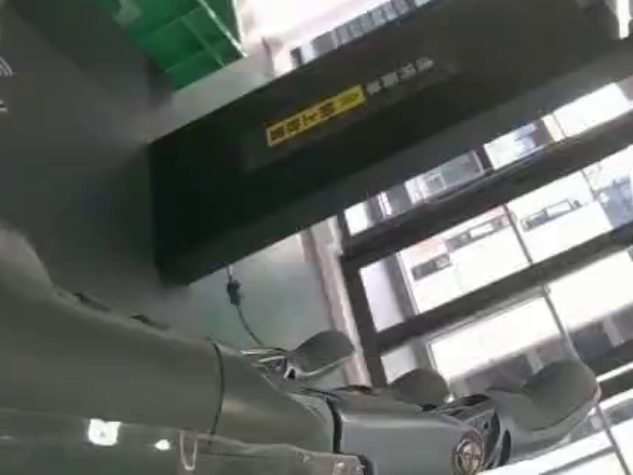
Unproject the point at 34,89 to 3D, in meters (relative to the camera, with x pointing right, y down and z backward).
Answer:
(-0.203, -0.109, -0.507)

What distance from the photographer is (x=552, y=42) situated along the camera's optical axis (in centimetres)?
46.7

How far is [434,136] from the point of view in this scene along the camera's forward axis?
48.5cm

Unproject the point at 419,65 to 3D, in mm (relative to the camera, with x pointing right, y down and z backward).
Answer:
(86, -142, -520)

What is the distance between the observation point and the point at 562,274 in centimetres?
342.2

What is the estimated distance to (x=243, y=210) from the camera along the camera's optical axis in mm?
546

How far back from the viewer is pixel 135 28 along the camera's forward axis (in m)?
0.697

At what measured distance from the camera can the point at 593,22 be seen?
0.456 m

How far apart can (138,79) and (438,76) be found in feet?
1.069

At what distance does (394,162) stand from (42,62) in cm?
28.2

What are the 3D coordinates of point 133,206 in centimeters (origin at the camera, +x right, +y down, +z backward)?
(-14.8, -2.6, -56.7)

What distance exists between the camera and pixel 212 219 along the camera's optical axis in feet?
1.827

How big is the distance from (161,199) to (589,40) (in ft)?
1.260

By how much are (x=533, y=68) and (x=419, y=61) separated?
99 millimetres

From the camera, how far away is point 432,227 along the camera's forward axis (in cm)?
406.4

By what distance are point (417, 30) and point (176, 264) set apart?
0.930 feet

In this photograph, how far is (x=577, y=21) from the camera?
18.26 inches
